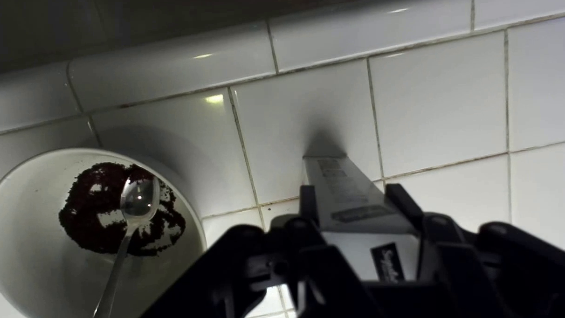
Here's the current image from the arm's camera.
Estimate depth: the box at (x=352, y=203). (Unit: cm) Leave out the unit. 15.6
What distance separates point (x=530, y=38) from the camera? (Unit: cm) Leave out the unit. 26.3
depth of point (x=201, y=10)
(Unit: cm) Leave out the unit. 27.3
